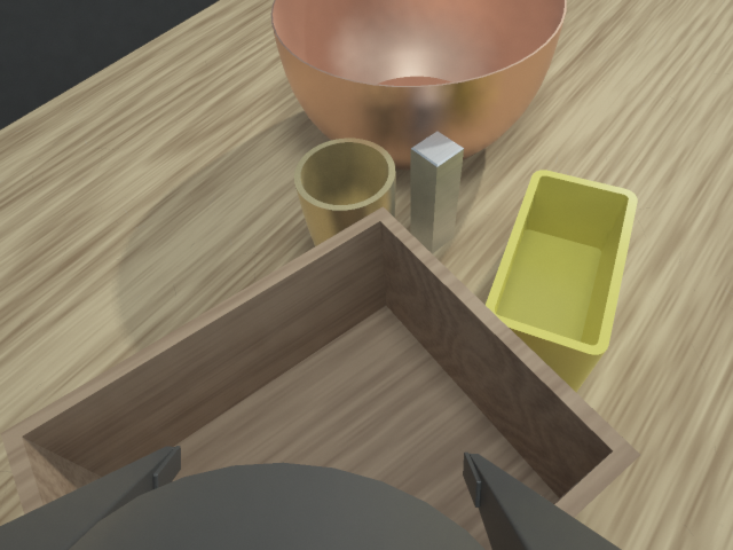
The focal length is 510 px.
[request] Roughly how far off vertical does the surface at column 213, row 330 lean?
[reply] 0°
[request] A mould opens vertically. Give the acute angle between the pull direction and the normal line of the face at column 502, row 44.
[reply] 65°
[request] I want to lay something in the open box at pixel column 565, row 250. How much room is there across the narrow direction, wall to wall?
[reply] 4.6 centimeters
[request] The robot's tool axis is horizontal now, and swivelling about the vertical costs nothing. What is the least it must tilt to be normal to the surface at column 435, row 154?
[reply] 89°
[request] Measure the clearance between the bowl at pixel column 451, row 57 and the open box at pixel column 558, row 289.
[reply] 4.0 centimeters
